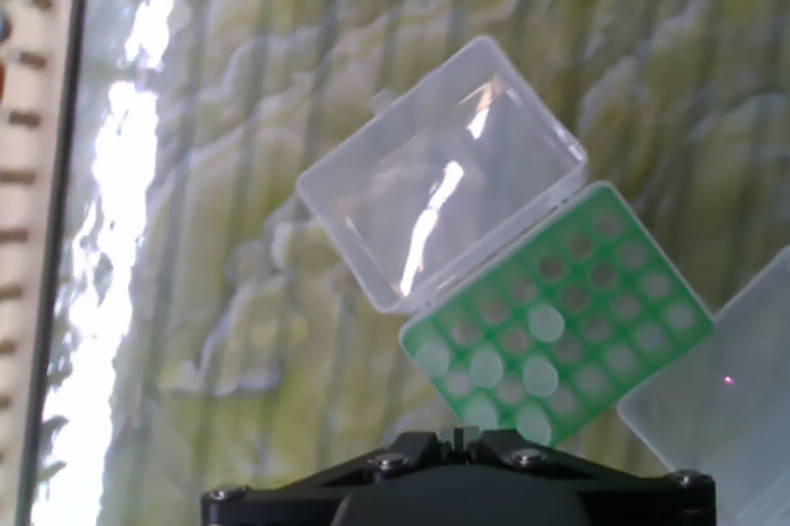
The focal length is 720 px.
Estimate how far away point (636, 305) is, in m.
0.331
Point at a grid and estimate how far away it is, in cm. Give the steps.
Pixel: (580, 316)
Endpoints: (453, 409), (661, 252)
Size in the image = sqrt((661 - 453)^2 + (409 - 252)^2) = 261 px
Physical size: about 11.8 cm
Distance = focal length * physical size / size in the image = 720 * 11.8 / 261 = 32.6 cm
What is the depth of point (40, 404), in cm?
48.4
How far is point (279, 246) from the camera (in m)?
0.470
